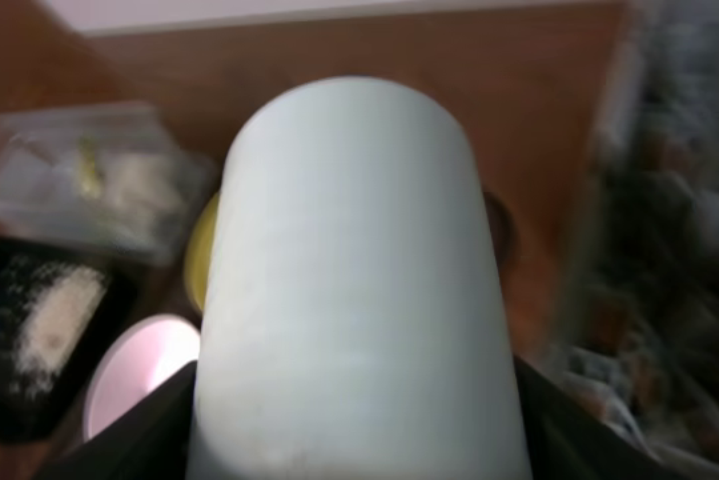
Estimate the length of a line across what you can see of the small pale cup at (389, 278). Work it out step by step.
True span ~ 6.0 cm
Endpoints: (209, 278), (498, 278)
Span in pixels = 498 - 209 = 289 px
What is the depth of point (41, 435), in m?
0.41
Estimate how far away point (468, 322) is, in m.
0.08
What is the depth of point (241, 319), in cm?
7.7
